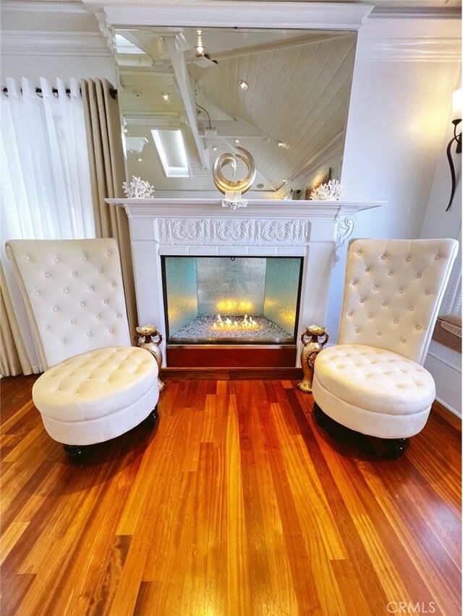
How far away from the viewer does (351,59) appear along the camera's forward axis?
1.67 meters

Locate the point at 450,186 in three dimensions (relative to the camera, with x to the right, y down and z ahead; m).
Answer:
(1.69, -0.94, 1.83)

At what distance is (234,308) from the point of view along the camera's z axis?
2.33m

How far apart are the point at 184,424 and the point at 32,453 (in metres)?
0.84

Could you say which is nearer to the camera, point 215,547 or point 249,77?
point 215,547

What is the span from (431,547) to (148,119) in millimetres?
2804

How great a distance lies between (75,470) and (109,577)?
1.84 feet

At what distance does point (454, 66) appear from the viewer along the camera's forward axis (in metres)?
1.75

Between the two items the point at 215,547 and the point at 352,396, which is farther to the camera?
the point at 352,396

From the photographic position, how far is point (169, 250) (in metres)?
1.86

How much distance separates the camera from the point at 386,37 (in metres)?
1.69

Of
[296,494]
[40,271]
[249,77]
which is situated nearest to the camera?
[296,494]

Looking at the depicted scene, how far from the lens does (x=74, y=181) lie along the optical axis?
1.86 m

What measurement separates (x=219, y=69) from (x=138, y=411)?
7.47ft

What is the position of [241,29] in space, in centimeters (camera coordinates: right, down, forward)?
(7, -184, 156)

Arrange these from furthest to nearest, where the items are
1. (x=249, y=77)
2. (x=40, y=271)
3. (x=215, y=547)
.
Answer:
(x=249, y=77) > (x=40, y=271) > (x=215, y=547)

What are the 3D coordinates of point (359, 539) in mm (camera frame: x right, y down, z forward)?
(518, 936, 956)

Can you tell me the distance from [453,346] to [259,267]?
154 centimetres

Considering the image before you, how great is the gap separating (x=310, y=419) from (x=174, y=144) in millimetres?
2180

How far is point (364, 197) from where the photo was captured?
1.96 meters

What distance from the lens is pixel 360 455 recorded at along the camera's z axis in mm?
1323

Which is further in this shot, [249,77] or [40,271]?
[249,77]

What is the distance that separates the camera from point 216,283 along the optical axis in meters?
2.22
